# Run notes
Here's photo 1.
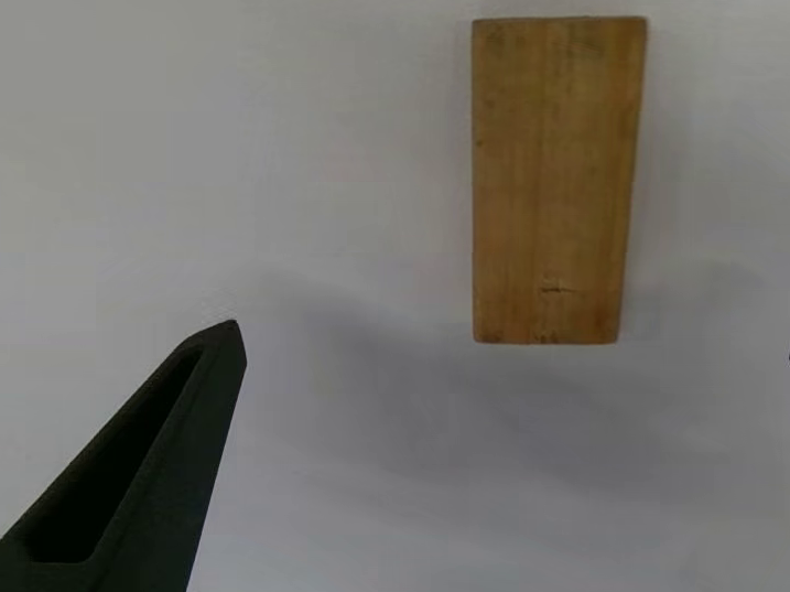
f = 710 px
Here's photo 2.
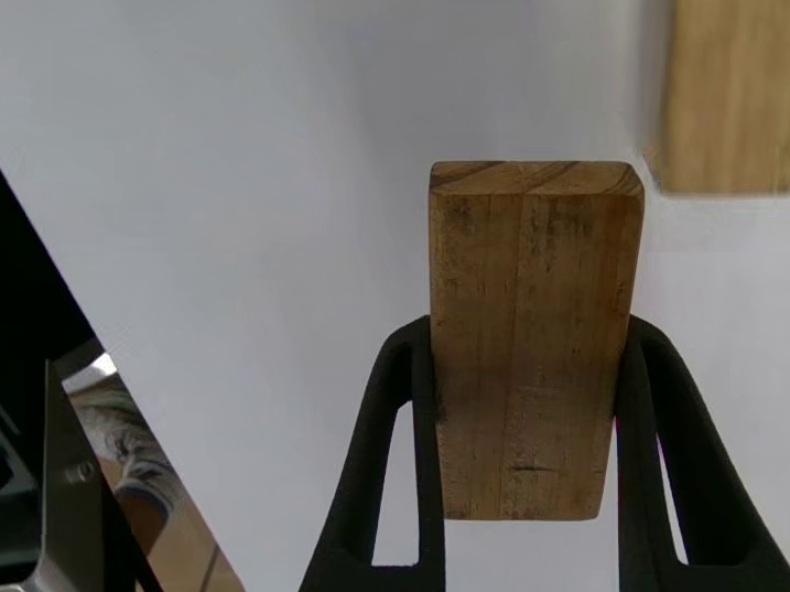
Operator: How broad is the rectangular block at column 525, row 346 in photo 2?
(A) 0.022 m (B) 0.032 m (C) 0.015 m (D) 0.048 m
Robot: (B) 0.032 m
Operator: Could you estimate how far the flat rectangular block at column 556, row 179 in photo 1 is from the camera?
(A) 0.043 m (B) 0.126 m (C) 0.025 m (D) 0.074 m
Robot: (B) 0.126 m
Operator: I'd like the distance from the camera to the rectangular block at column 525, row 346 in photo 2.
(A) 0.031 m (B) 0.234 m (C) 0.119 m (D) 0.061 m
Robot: (C) 0.119 m
